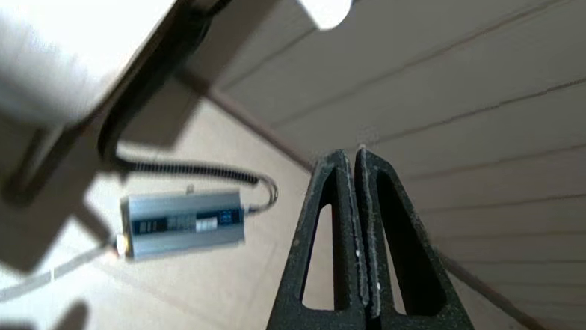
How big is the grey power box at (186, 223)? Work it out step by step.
Real size: about 24.7 cm
Edges: (124, 228), (243, 219)
Size in pixels = sqrt((243 - 124)^2 + (228 - 219)^2) = 119 px
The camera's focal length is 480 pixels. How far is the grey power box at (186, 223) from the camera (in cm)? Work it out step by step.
Distance from the camera = focal length * real size / size in pixels = 480 * 24.7 / 119 = 99.6 cm
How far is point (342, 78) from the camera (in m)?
0.83
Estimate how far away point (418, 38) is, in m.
0.68
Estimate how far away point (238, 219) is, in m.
1.06
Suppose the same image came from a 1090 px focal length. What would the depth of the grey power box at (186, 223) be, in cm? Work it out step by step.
Distance from the camera = focal length * real size / size in pixels = 1090 * 24.7 / 119 = 226.2 cm
